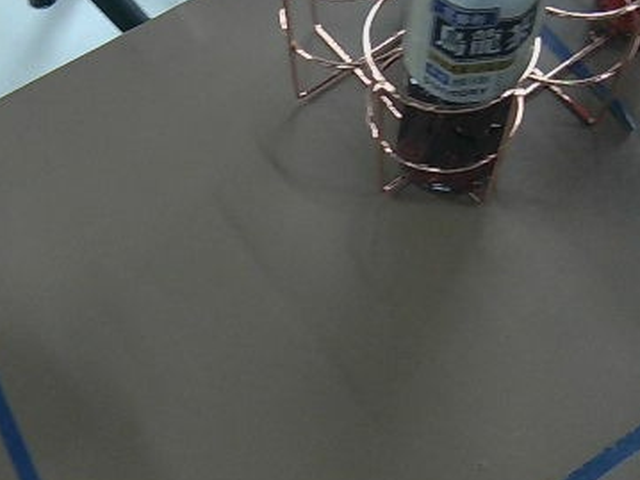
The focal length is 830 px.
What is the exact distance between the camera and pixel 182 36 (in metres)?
0.562

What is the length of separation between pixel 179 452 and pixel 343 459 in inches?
3.46

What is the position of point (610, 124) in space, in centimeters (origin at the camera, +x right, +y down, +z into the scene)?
(17.8, -7.1, 50.7)

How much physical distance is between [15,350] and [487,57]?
30.7cm

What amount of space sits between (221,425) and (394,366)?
0.325 feet

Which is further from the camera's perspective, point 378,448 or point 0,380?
point 0,380

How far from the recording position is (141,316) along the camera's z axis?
47.9cm

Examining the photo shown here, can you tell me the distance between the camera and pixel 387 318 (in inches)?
18.37

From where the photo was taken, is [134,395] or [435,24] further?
[134,395]

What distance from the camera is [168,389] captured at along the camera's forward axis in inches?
18.11

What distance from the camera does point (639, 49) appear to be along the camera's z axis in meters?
0.529

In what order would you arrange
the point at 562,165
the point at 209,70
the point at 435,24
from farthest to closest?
1. the point at 209,70
2. the point at 562,165
3. the point at 435,24

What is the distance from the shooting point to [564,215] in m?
0.484

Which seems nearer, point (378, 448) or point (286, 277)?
point (378, 448)

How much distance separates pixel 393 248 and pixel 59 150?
22.3 centimetres

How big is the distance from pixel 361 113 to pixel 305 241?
0.311 feet

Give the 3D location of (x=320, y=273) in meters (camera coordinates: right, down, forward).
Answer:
(0.000, 0.020, 0.481)

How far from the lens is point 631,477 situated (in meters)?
0.421

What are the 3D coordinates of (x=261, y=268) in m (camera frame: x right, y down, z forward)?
(-0.034, 0.017, 0.486)

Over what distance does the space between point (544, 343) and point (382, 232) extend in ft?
0.365

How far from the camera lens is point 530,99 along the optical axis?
0.519 m

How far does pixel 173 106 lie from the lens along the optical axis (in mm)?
539

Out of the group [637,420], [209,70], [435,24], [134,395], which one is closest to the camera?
[435,24]
